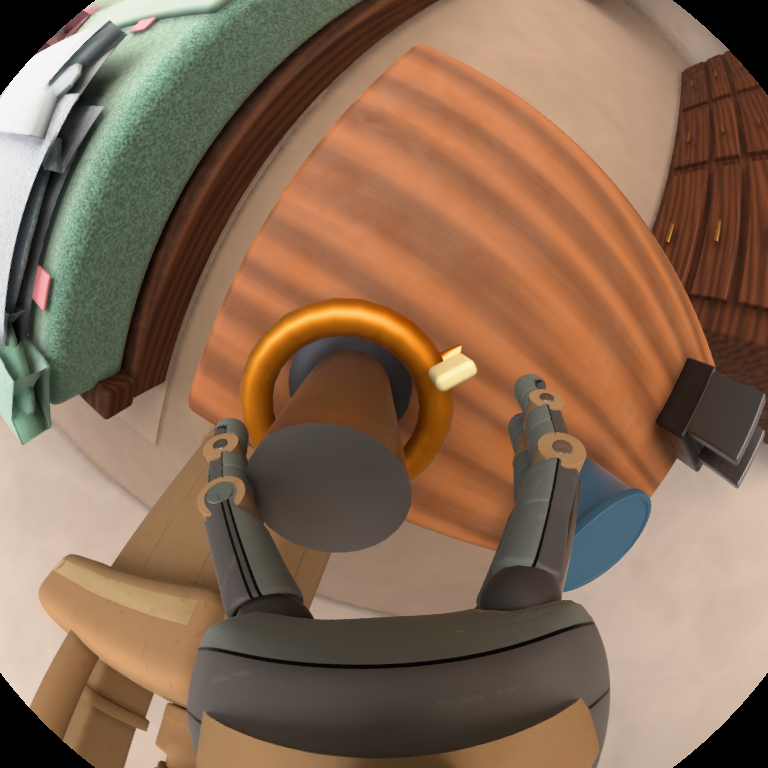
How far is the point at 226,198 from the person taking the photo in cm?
71.6

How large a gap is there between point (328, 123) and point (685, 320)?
3.785 ft

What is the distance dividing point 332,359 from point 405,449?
0.07 m

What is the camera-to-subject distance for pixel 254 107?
52.3 cm

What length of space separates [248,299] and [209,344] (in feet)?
0.16

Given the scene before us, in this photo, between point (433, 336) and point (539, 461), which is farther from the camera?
point (433, 336)

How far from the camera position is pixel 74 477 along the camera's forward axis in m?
0.92

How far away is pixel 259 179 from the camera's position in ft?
2.57

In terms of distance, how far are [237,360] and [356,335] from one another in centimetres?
11.6

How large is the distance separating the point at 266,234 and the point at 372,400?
0.502 feet

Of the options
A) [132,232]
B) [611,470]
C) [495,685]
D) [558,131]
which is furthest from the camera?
[132,232]

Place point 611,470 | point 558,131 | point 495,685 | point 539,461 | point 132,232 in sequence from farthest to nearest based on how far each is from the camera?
point 132,232 → point 611,470 → point 558,131 → point 539,461 → point 495,685

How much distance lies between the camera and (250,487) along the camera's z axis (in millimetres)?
84

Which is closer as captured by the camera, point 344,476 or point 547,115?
point 344,476

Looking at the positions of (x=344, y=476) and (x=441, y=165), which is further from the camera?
(x=441, y=165)

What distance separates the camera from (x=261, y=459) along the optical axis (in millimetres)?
83

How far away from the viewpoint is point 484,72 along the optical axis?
64.5 cm

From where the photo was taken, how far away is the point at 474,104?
147mm

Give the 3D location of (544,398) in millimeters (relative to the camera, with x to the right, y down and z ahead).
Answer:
(56, 5, 90)

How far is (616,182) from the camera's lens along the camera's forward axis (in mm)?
791

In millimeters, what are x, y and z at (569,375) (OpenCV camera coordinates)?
(163, -7, 219)

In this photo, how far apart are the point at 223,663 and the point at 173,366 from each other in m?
1.27

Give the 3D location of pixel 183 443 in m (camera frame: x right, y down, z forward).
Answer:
(-0.907, 0.269, 1.074)
